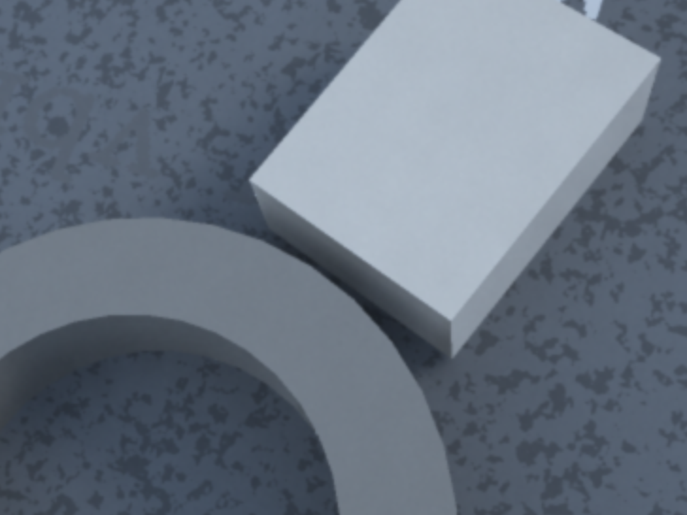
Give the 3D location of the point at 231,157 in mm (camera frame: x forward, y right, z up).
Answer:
(249, -23, 21)

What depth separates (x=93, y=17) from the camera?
0.865 ft

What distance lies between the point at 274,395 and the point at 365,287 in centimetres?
2.7

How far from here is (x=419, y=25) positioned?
22.8 cm

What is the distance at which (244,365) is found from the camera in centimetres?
22.6

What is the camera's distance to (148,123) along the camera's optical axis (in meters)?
0.253

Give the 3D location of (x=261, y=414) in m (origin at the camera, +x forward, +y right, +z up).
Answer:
(0.230, -0.016, -0.030)

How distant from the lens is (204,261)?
0.216 metres

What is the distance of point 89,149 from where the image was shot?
0.828 ft

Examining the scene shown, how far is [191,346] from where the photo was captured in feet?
0.752

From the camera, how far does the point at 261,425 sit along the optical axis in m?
0.229
